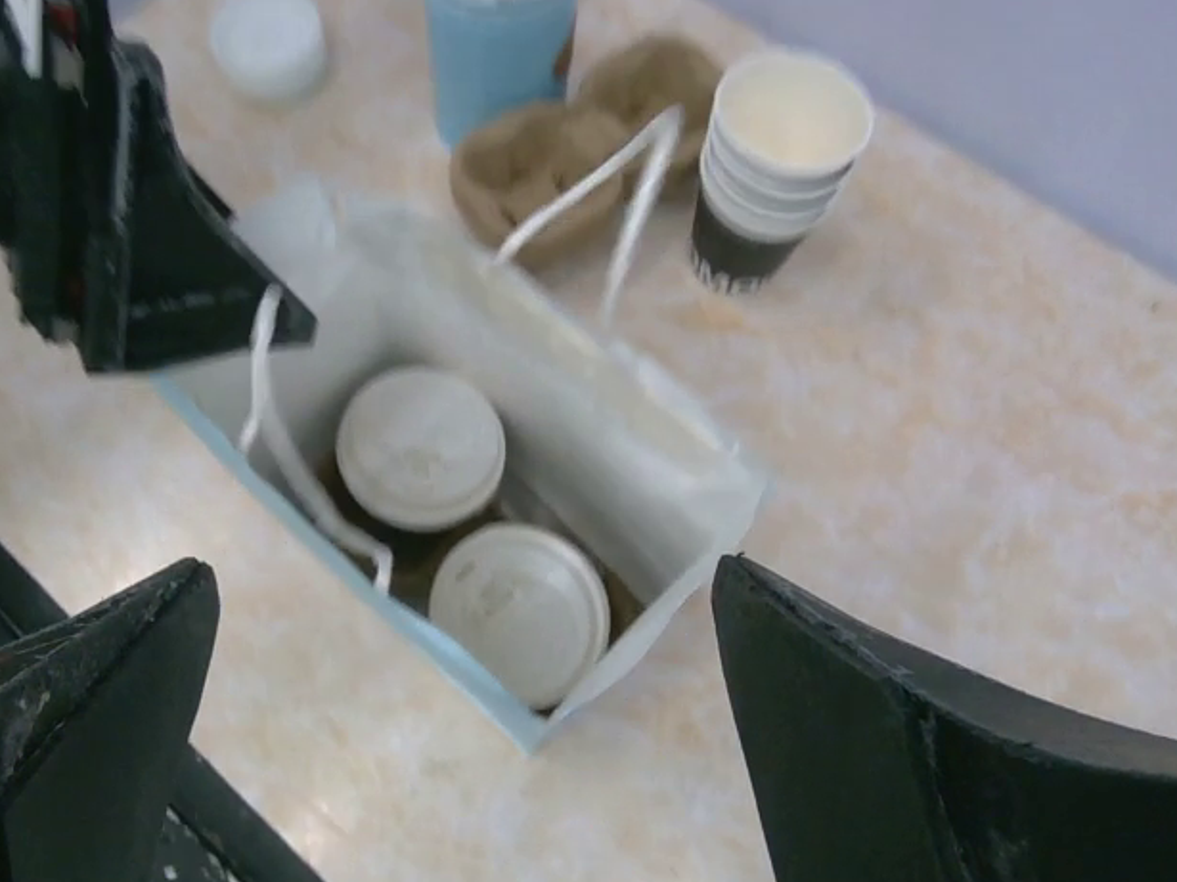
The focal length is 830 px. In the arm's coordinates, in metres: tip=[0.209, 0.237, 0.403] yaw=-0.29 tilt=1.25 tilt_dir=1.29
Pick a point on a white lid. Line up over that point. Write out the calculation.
White lid: pixel (421, 450)
Where the gripper would land: (479, 721)
Offset right in the image ≈ -0.030 m
Offset up in the image ≈ 0.127 m
Image right, in the arm's axes = (cos(yaw), sin(yaw)) = (cos(-0.29), sin(-0.29)) = (0.958, -0.286)
Image up, in the arm's axes = (-sin(yaw), cos(yaw)) = (0.286, 0.958)
Move = offset right · image right + offset up · image up = -0.030 · (0.958, -0.286) + 0.127 · (0.286, 0.958) = (0.008, 0.130) m
Target = tip + move = (0.209, 0.237) + (0.008, 0.130) = (0.217, 0.367) m
Distance to move = √(0.008² + 0.130²) = 0.130 m
Lined up already (within 0.02 m)? 0.130 ≥ 0.02, so no
